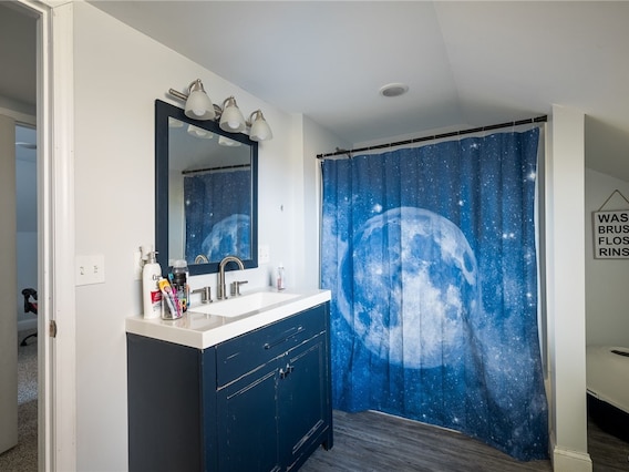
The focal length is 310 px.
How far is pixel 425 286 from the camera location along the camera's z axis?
2.10 metres

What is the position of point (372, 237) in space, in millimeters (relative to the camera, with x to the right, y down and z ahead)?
(431, 13, 2287)

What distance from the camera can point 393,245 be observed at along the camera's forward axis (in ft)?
7.25

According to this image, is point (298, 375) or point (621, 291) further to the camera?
point (621, 291)

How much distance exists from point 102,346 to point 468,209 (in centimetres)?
207

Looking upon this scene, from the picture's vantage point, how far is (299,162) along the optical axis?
2.41 m

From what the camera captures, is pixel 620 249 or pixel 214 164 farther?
pixel 620 249

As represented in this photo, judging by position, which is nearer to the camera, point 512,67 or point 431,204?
point 512,67

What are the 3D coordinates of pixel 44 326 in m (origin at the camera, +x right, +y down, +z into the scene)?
(-1.00, 0.34, 1.17)

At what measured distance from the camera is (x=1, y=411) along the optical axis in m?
1.87

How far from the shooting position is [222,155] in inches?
74.3

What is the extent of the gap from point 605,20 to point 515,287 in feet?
4.29

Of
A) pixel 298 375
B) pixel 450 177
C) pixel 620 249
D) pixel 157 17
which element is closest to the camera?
pixel 157 17

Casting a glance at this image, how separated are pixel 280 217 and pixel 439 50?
4.62 ft

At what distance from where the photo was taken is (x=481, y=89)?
1795mm

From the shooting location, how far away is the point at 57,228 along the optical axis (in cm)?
117

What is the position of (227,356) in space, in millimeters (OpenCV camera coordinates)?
(-348, 483, 1253)

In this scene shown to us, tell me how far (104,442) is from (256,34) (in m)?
1.89

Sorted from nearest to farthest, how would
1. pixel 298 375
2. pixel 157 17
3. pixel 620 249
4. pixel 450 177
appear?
pixel 157 17 < pixel 298 375 < pixel 450 177 < pixel 620 249

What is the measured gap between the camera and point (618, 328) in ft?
8.09

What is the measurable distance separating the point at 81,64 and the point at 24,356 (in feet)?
12.2

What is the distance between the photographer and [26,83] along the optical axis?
1.78m

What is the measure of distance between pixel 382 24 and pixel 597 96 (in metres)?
1.07
